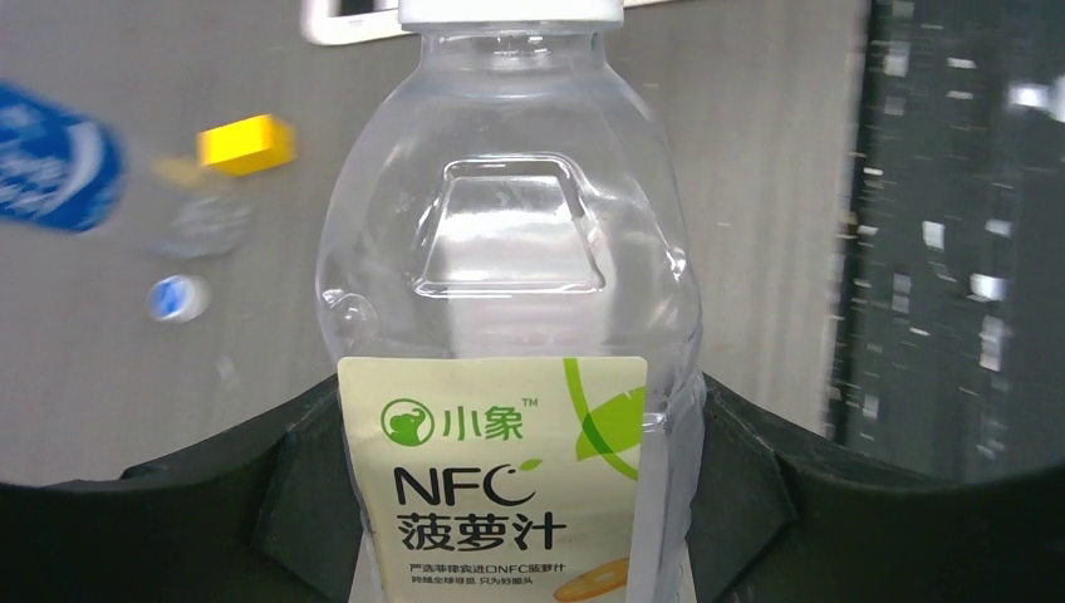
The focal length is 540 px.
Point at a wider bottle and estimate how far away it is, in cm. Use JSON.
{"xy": [511, 314], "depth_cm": 8.6}
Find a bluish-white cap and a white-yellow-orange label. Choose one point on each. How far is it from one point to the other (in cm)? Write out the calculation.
Bluish-white cap: at (178, 295), depth ≈ 37.6 cm
White-yellow-orange label: at (494, 442), depth ≈ 9.4 cm
Difference in the image plane ≈ 24.2 cm
Depth difference = 37.6 - 9.4 = 28.2 cm
Distance = √(difference in the image plane² + depth difference²) = √(24.2² + 28.2²) = 37.2 cm
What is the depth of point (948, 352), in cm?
26.1
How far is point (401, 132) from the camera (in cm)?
9.2
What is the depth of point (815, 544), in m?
0.069
